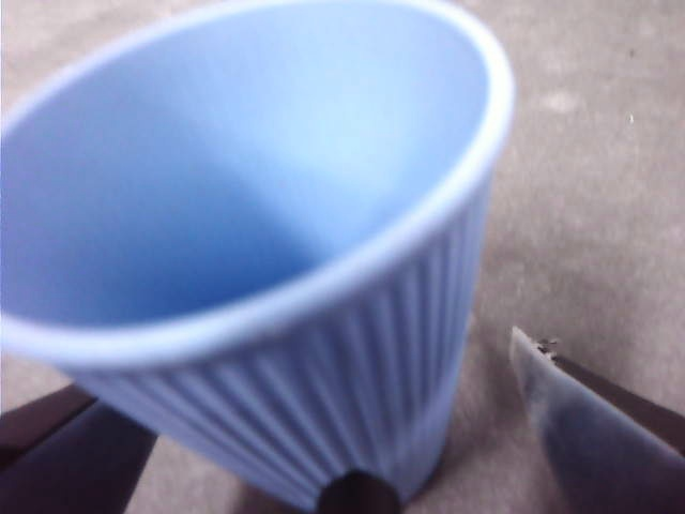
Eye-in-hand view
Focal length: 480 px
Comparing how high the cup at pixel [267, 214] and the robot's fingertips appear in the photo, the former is higher.
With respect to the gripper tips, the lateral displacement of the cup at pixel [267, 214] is 2 cm to the left.
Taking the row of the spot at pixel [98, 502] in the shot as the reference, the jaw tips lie above it.
